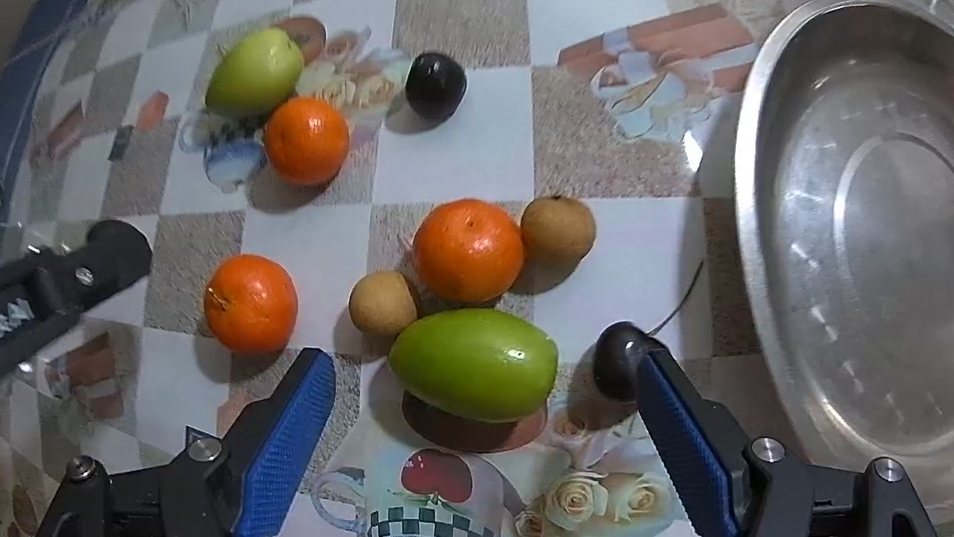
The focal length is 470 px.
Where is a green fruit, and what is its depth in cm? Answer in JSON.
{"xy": [485, 366], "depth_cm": 13.8}
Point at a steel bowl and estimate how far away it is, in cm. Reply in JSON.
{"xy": [866, 91], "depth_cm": 16.5}
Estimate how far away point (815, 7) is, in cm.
14.8
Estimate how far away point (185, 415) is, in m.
0.182
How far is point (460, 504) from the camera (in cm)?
15.3
